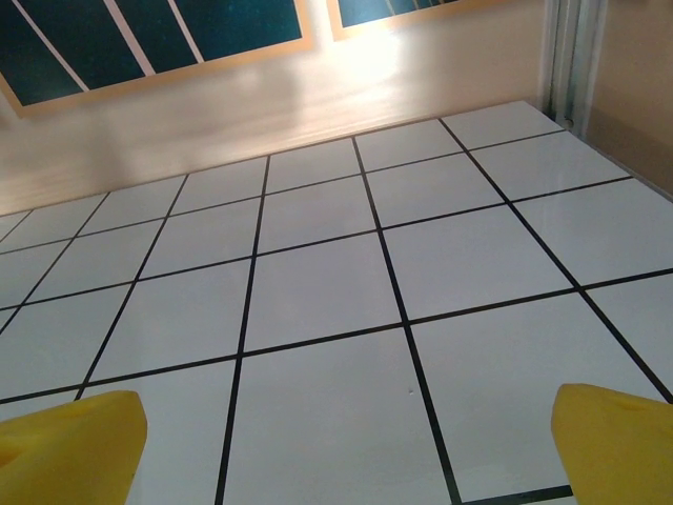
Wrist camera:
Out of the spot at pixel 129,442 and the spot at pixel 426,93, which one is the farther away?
The spot at pixel 426,93
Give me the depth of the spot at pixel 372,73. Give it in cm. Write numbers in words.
Forty-five centimetres
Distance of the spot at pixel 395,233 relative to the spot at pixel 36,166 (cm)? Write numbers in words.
Forty-four centimetres
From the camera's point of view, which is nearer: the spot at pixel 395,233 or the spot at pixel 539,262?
The spot at pixel 539,262
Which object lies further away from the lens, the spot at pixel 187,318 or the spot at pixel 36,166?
The spot at pixel 36,166
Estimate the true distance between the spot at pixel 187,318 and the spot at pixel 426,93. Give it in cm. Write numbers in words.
Thirty-five centimetres
